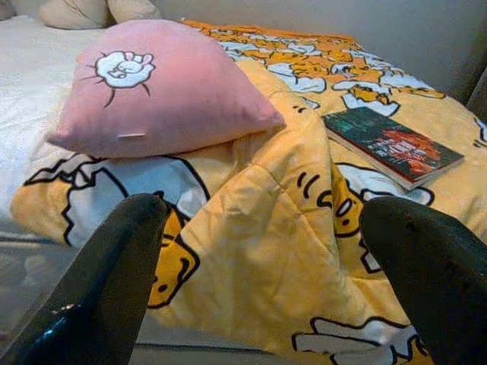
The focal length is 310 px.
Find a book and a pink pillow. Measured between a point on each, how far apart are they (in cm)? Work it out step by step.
Book: pixel (409, 157), depth: about 46.7 cm
Pink pillow: pixel (157, 89), depth: about 35.7 cm
Offset in the image plane: about 35.8 cm
Depth offset = 46.7 - 35.7 = 11.0 cm
Distance = sqrt(offset in the image plane^2 + depth offset^2) = sqrt(35.8^2 + 11.0^2) = 37.5 cm
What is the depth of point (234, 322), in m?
0.426
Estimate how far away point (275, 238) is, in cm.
38.3
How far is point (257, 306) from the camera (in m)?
0.425
